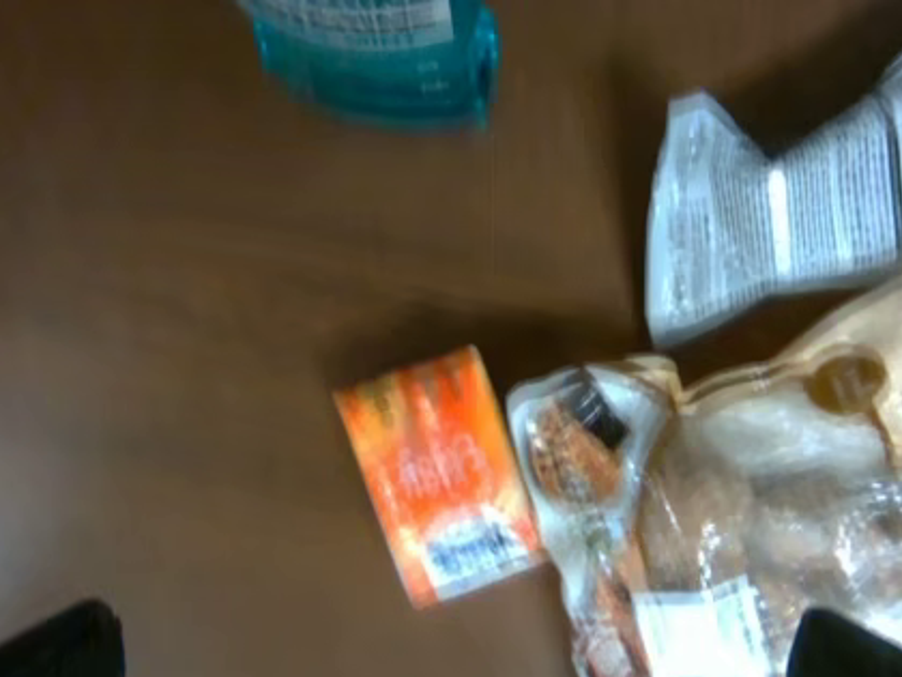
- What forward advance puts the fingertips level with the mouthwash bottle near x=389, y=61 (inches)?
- Estimated 5.9 in.
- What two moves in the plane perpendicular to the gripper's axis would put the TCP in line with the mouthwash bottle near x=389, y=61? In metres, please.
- Go 0.019 m left and 0.073 m up.
